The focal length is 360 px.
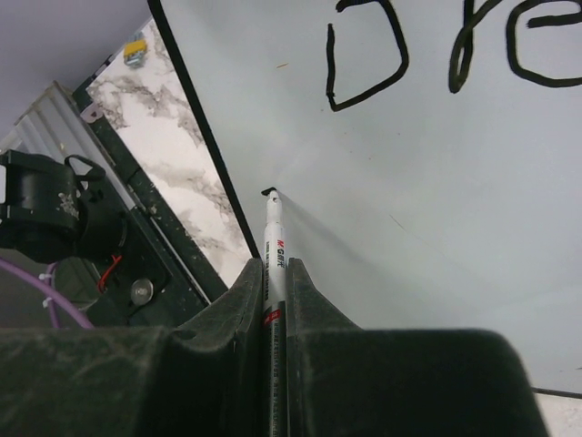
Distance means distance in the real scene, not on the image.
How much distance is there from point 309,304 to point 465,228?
0.117m

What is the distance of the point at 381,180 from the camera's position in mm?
170

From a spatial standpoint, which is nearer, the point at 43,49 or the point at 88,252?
the point at 88,252

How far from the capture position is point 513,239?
177mm

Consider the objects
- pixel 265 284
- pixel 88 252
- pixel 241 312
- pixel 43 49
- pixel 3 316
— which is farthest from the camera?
pixel 43 49

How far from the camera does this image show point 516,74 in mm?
128

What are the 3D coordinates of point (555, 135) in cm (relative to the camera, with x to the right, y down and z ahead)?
(10.3, -3.4, 13.9)

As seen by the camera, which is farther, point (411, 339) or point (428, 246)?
point (428, 246)

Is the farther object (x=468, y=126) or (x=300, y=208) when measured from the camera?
(x=300, y=208)

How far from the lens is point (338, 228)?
0.194 m

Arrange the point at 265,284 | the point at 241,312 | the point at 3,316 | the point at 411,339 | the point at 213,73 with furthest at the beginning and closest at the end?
the point at 3,316 → the point at 213,73 → the point at 265,284 → the point at 241,312 → the point at 411,339

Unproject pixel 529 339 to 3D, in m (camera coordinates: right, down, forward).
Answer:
(0.152, 0.076, 0.227)

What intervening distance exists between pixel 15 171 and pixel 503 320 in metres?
0.388

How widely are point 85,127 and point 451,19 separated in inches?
20.86

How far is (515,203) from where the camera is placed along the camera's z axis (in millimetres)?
163

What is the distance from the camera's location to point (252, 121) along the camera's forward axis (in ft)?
0.533

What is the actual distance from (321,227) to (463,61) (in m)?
0.102

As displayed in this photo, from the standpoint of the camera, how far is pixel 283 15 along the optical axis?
132 millimetres

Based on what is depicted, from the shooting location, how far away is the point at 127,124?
477 millimetres

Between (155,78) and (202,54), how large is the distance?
1.262 feet

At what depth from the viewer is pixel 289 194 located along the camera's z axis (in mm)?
185

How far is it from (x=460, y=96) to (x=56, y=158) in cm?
54.4

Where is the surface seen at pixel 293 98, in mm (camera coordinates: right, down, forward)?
(0, -52, 152)
